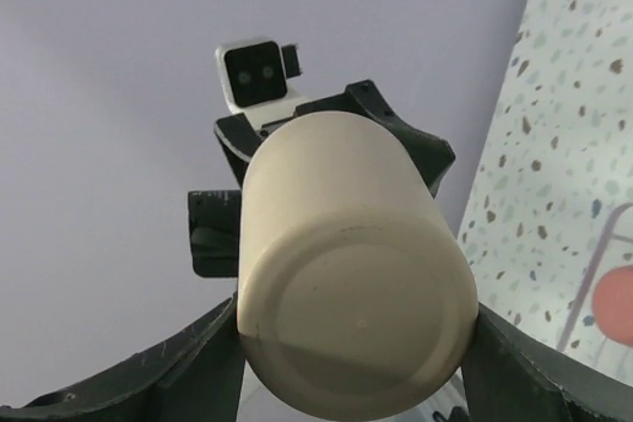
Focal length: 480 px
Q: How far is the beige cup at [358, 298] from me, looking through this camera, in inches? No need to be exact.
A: Approx. 5 inches
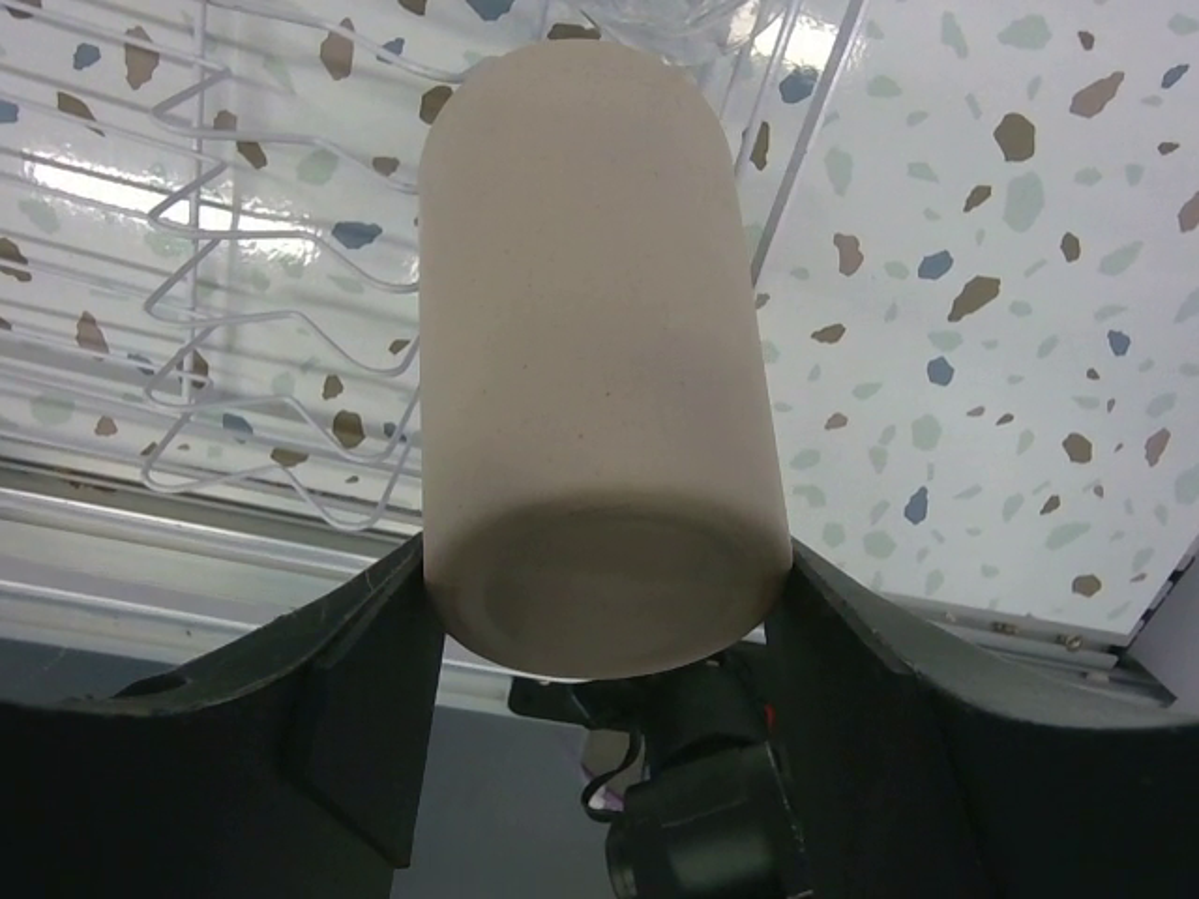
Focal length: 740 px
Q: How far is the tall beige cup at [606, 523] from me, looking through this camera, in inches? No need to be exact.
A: Approx. 4 inches
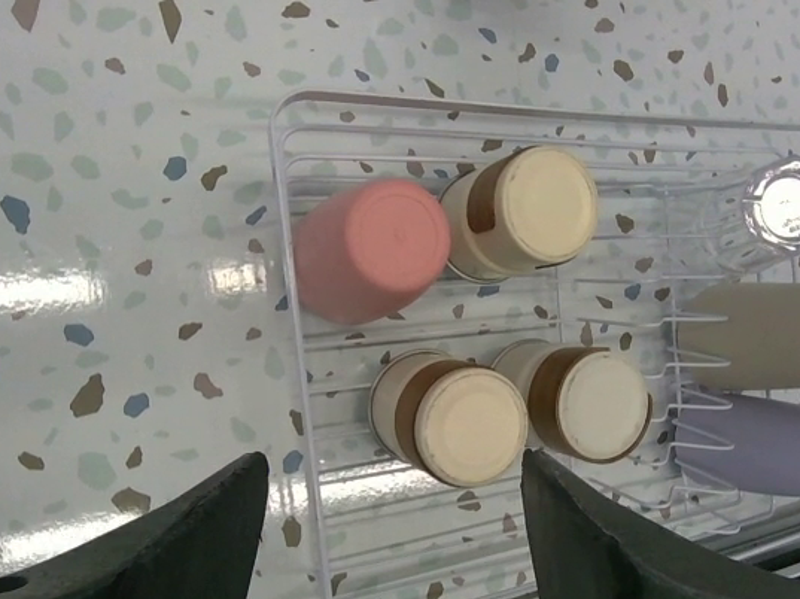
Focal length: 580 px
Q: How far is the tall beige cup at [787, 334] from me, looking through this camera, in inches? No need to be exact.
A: Approx. 14 inches
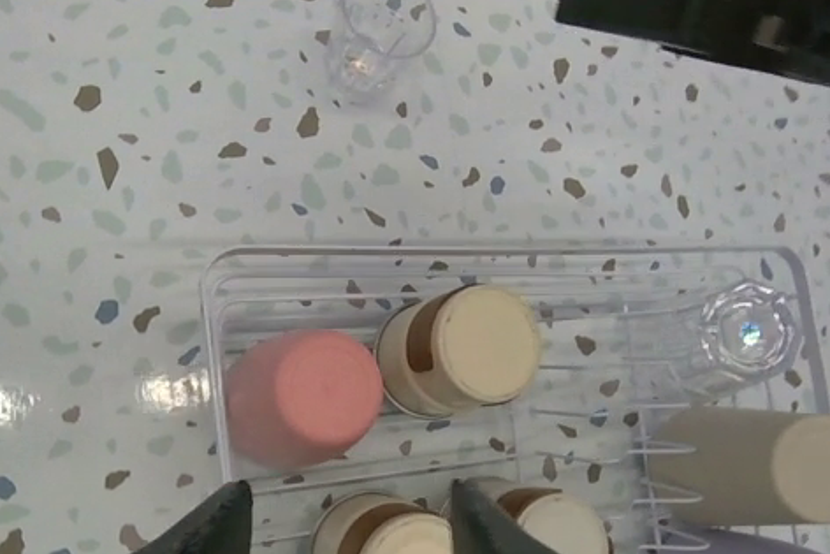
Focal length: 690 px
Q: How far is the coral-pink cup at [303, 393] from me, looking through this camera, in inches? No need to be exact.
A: Approx. 12 inches
